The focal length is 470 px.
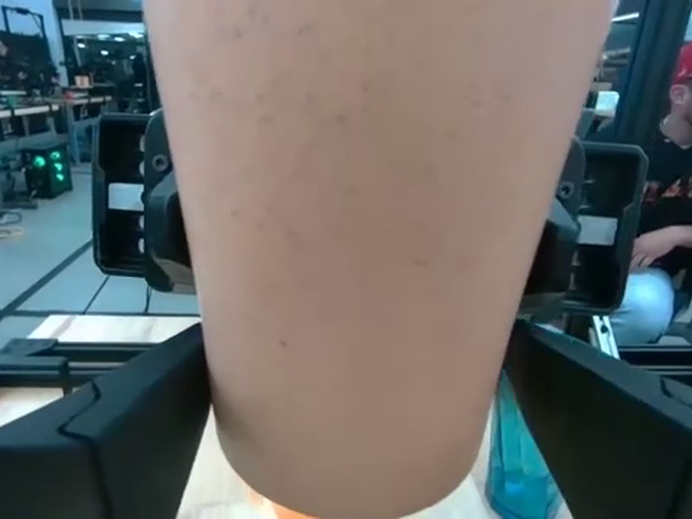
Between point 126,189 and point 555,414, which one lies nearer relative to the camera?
point 555,414

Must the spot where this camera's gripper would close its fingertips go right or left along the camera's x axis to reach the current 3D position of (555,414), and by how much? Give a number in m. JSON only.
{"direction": "right", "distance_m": 0.035}

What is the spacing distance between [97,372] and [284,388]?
572 millimetres

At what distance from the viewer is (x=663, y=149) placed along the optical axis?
4.284 feet

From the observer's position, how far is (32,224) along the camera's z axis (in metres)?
3.711

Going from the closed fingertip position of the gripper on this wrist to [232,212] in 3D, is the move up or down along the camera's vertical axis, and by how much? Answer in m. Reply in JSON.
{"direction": "up", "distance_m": 0.026}

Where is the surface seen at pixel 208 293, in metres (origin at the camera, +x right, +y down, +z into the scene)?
(-0.023, 0.006, 0.075)

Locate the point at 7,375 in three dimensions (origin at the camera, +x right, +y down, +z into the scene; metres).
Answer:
(-0.406, 0.139, 0.533)

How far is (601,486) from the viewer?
7.8 cm

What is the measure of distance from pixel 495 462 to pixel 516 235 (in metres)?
0.410

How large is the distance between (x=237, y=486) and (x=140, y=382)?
1.351 ft

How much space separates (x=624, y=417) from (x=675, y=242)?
5.454 ft

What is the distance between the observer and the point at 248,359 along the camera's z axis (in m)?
0.075

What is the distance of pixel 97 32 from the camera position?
438.0 centimetres

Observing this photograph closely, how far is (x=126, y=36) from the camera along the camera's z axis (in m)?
4.428

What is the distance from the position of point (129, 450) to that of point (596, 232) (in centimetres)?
15.4

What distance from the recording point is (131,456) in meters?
0.066

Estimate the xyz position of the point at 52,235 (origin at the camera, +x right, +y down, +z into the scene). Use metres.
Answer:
(-2.287, -0.185, 3.495)

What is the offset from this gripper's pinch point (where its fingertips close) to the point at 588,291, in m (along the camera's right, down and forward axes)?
(0.081, -0.009, 0.058)

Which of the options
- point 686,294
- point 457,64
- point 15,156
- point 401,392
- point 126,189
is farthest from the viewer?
point 15,156

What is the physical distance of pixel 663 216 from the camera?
1426 mm

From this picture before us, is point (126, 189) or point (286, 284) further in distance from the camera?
point (126, 189)

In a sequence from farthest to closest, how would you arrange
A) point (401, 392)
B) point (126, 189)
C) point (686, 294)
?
point (686, 294) > point (126, 189) > point (401, 392)

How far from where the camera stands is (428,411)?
7.6 centimetres

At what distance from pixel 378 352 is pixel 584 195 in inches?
5.06

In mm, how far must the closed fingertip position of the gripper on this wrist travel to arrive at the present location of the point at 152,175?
88

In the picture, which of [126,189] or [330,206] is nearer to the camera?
[330,206]
